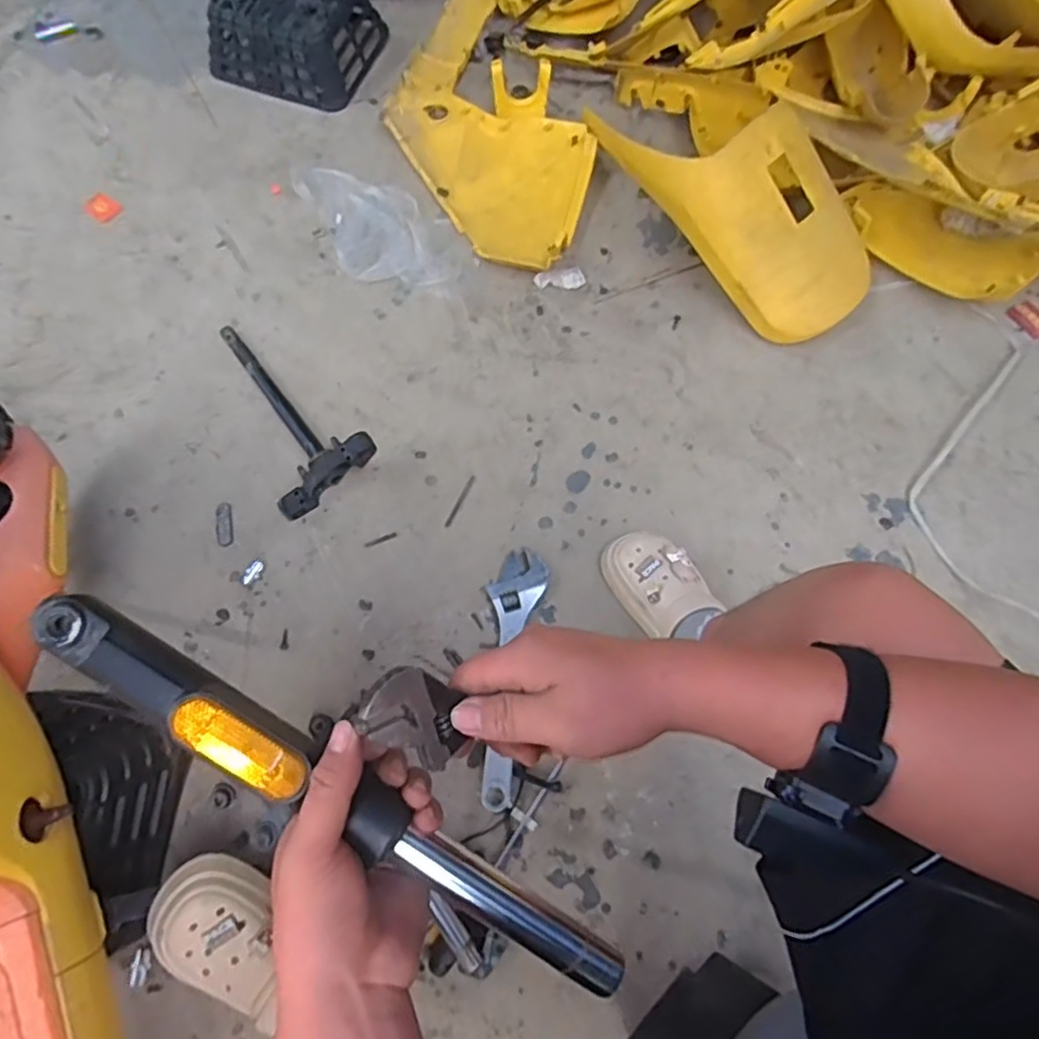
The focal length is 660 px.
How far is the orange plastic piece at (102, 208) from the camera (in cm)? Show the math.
Edges: (90, 198), (116, 217)
Physical size: about 6.2 cm
Size in pixels = sqrt((116 - 90)^2 + (217 - 198)^2) = 32 px
Distance = focal length * physical size / size in pixels = 660 * 6.2 / 32 = 127.9 cm
